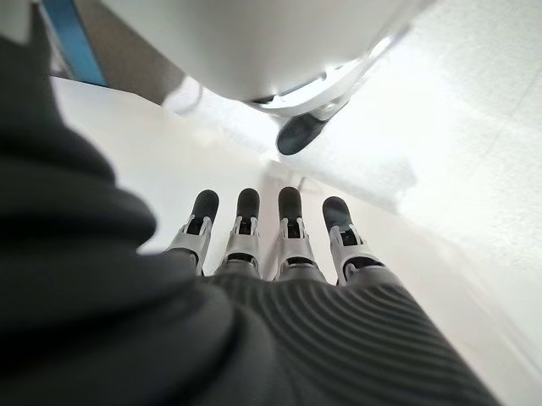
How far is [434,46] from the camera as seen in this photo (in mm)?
468

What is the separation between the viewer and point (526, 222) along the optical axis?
0.49 metres

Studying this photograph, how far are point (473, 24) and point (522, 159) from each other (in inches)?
10.51

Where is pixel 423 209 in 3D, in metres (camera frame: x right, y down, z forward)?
(0.370, 0.010, 0.538)

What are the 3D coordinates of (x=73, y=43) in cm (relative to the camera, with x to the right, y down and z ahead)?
(-27.1, -24.8, 38.9)

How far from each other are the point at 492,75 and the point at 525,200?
0.25 meters

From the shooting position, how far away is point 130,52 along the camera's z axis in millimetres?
612

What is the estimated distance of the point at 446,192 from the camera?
0.52 m

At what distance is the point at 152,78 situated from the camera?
2.004 ft

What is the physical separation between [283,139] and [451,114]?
0.32 metres

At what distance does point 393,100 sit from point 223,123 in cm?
35.6

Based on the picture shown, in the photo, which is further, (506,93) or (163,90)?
(163,90)

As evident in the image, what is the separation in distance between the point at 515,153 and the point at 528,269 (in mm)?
236

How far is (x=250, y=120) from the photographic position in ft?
1.87

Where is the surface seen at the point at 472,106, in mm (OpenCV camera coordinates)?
(421, -186, 475)

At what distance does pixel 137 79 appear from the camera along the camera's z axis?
24.45 inches

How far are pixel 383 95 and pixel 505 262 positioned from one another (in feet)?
1.38

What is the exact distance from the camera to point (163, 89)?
60.9 centimetres

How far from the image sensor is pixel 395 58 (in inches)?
19.27
